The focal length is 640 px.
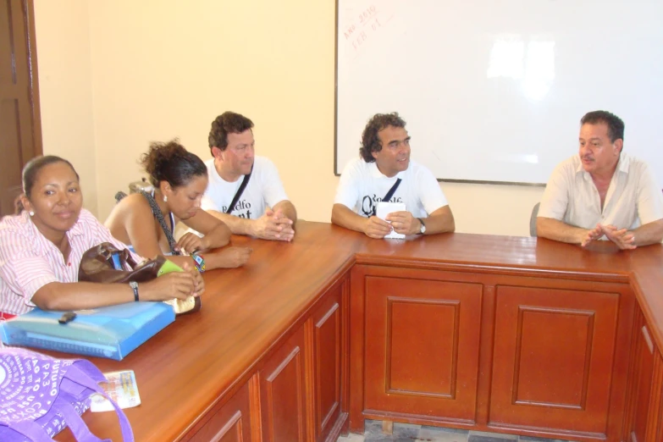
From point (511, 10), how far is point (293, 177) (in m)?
1.76

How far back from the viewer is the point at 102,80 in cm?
467

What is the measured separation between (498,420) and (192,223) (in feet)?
4.97

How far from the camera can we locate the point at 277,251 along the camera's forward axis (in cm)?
266

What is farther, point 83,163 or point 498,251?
point 83,163

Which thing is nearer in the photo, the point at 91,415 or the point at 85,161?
the point at 91,415

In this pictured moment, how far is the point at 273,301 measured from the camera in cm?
198

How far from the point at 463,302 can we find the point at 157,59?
3.04m

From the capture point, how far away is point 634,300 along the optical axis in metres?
2.37

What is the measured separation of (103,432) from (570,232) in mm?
2195

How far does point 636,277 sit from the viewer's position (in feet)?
7.59

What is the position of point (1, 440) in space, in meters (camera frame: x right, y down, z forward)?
(-0.56, 0.37, 1.08)

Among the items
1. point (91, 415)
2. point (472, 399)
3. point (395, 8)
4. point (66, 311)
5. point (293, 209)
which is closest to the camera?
point (91, 415)

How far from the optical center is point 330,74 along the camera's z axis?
4254 millimetres

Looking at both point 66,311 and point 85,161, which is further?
point 85,161

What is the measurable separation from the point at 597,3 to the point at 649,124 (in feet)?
2.56

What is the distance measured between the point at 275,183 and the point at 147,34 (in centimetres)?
190

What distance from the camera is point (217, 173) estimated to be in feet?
10.7

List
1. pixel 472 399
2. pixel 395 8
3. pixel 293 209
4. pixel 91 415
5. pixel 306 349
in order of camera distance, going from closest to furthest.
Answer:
pixel 91 415
pixel 306 349
pixel 472 399
pixel 293 209
pixel 395 8

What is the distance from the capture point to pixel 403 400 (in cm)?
267

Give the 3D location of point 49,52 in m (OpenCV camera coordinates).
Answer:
(-1.86, -1.12, 4.22)

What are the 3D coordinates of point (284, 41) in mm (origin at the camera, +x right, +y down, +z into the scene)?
(-312, -1206, 4285)

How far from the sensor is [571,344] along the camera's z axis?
2.48 metres
